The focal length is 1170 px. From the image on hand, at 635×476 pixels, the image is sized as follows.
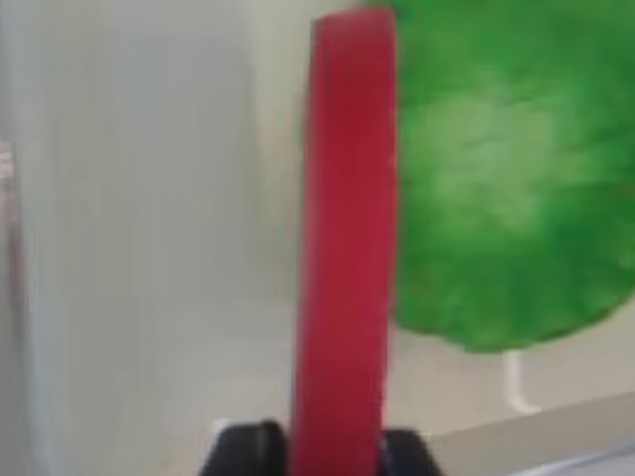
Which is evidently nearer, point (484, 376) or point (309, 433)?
point (309, 433)

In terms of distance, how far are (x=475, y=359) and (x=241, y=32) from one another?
121 mm

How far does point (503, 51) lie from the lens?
1.063 ft

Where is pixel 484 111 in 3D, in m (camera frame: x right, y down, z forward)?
(0.046, -0.035, 0.324)

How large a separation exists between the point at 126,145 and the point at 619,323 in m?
0.167

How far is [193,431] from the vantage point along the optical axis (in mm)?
329

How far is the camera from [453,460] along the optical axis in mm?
345

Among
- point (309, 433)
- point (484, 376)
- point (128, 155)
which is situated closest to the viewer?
point (309, 433)

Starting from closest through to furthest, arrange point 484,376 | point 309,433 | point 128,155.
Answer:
point 309,433 < point 128,155 < point 484,376

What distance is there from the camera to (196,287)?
32.4 cm

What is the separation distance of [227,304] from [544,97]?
0.106 metres

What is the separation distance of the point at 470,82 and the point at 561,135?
0.033 m

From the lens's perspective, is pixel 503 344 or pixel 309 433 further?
pixel 503 344

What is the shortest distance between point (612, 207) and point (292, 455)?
0.835ft

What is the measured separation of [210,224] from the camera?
1.061 feet

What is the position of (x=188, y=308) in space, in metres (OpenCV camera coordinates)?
(-0.035, 0.019, 0.324)

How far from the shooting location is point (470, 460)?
1.132 feet

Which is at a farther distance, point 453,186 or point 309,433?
point 453,186

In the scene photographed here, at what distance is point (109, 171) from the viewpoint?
0.312 metres

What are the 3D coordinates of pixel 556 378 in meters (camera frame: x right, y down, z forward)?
(0.074, 0.044, 0.369)

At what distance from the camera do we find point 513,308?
13.14 inches

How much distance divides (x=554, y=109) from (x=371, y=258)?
240 millimetres

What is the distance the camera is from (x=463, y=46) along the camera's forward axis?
320 mm
